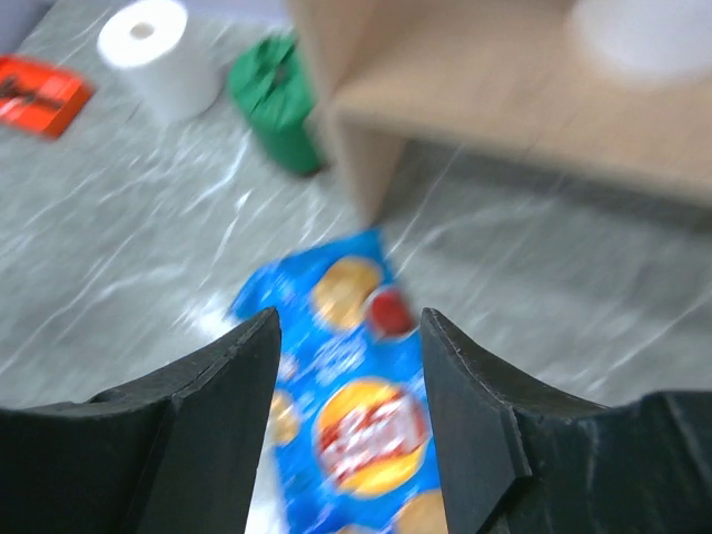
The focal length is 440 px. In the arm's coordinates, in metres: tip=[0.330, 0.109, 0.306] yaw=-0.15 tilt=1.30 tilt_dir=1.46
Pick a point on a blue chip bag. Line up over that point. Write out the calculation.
Blue chip bag: at (357, 462)
Where the gripper would land: (405, 404)
Gap right in the picture ≈ -0.043 m
Gap up in the picture ≈ -0.047 m
Picture right, in the arm's axes = (cos(yaw), sin(yaw)) = (cos(-0.15), sin(-0.15)) = (0.989, -0.149)
Picture up, in the arm's axes = (-sin(yaw), cos(yaw)) = (0.149, 0.989)
Move = gap right * picture right + gap up * picture up = -0.043 * (0.989, -0.149) + (-0.047) * (0.149, 0.989) = (-0.050, -0.040) m
Goal = tip + move = (0.330, 0.109) + (-0.050, -0.040) = (0.280, 0.069) m
Length of the move = sqrt((-0.050)^2 + (-0.040)^2) = 0.064 m
Lined up already (within 0.02 m)? 0.064 >= 0.02, so no
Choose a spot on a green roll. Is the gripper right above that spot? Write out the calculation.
Green roll: at (268, 86)
Where the gripper would land: (405, 404)
Gap right in the picture ≈ -0.119 m
Gap up in the picture ≈ 0.294 m
Picture right, in the arm's axes = (cos(yaw), sin(yaw)) = (cos(-0.15), sin(-0.15)) = (0.989, -0.149)
Picture up, in the arm's axes = (-sin(yaw), cos(yaw)) = (0.149, 0.989)
Move = gap right * picture right + gap up * picture up = -0.119 * (0.989, -0.149) + 0.294 * (0.149, 0.989) = (-0.074, 0.308) m
Goal = tip + move = (0.330, 0.109) + (-0.074, 0.308) = (0.256, 0.417) m
Length of the move = sqrt((-0.074)^2 + 0.308^2) = 0.317 m
Lined up (within 0.02 m)? 0.317 >= 0.02, so no
